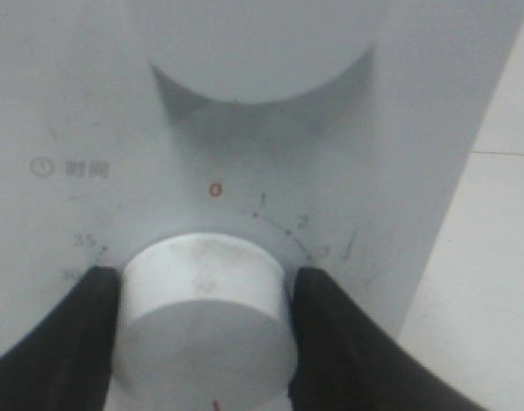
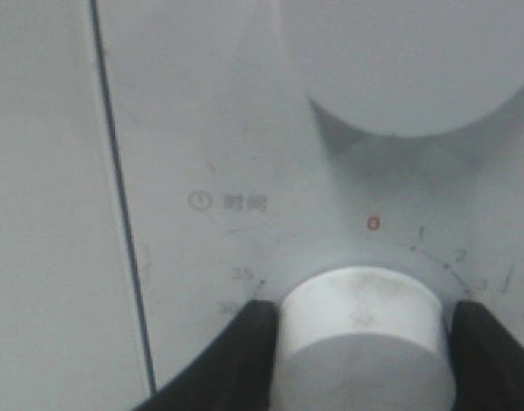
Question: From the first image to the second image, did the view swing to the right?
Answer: no

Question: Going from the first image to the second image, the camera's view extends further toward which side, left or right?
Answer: left

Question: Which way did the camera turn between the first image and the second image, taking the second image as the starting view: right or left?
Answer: right

